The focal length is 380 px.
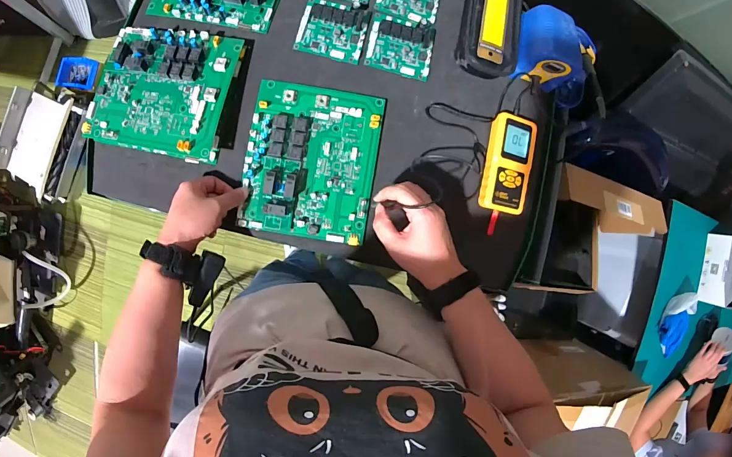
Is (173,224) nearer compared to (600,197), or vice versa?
(173,224)

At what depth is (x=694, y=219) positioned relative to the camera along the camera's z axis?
75.9cm

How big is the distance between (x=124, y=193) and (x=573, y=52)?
67.5 cm

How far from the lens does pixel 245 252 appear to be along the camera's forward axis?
1328 mm

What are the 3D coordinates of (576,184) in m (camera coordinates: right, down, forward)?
(0.400, -0.079, 0.635)

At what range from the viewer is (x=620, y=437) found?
10.02 inches

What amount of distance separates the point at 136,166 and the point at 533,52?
1.931ft

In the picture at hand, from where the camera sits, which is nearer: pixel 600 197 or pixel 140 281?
pixel 140 281

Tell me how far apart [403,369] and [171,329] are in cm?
24.7

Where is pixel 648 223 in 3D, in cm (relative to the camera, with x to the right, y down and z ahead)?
(68.0, -0.4, 72.1)

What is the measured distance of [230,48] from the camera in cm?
44.4

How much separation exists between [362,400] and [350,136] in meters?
0.36

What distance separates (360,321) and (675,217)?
91.1 cm

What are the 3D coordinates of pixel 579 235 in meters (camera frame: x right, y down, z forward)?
(0.601, 0.027, 0.946)

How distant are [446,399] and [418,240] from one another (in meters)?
0.21

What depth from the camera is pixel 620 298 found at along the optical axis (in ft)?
3.29

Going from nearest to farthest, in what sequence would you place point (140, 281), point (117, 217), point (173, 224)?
1. point (140, 281)
2. point (173, 224)
3. point (117, 217)

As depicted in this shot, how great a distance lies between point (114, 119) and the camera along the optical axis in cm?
40.5

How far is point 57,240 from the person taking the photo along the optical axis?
112.2 cm

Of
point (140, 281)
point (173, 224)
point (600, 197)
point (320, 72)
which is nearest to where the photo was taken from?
point (140, 281)

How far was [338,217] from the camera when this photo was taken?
50.2cm

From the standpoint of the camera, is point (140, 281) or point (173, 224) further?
point (173, 224)

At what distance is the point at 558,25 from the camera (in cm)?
43.7
